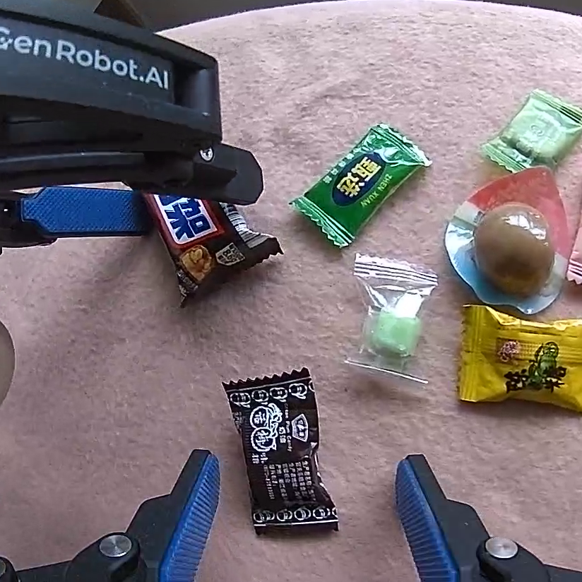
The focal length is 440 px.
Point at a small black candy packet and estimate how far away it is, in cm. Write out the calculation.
Pixel: (284, 460)
Endpoints: (266, 376), (295, 529)
Size in pixels = √((295 − 266)² + (529 − 376)²) = 156 px
Actual size ≈ 4.7 cm
Distance = focal length × actual size ÷ size in pixels = 440 × 4.7 ÷ 156 = 13.3 cm
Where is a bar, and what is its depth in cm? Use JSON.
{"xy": [205, 241], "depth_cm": 13.9}
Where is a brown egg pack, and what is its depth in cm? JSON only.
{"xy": [508, 248], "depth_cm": 10.8}
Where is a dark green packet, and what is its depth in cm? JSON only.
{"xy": [358, 185], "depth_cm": 13.4}
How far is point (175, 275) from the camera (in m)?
0.155
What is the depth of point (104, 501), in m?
0.149
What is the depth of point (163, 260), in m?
0.158
